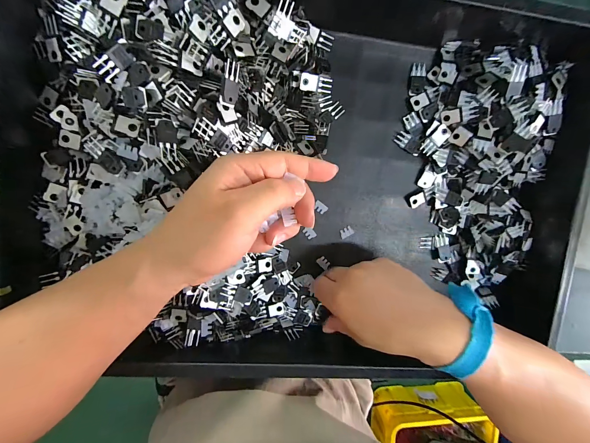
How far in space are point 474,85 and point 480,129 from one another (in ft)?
0.149

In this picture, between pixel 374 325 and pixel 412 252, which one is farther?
pixel 412 252

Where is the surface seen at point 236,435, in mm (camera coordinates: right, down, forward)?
(-57, 208, 268)

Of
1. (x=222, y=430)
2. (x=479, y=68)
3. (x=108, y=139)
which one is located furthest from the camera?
(x=479, y=68)

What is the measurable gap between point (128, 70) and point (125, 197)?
0.104 m

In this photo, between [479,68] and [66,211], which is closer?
[66,211]

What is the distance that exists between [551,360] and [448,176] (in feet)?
0.662

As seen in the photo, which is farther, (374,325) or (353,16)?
(353,16)

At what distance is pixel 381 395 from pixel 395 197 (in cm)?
119.3

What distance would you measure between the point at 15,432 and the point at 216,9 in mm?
340

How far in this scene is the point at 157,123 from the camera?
0.737ft

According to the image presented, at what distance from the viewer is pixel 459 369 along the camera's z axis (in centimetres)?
22.1

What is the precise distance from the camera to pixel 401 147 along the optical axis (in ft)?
1.045

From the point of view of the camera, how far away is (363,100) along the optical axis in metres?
0.309

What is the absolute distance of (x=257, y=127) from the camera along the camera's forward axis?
0.256 m

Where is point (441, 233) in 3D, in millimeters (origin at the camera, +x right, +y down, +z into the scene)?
(180, 15, 338)

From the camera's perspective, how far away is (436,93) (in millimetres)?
305

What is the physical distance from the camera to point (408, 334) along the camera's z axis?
0.754ft

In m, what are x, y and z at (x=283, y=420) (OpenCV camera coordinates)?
(-0.013, 0.216, 0.298)

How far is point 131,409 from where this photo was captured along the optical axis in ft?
1.423

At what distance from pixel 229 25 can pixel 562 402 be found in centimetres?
40.9

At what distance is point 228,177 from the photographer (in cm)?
17.8

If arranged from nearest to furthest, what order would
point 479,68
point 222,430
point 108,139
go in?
point 108,139 → point 222,430 → point 479,68
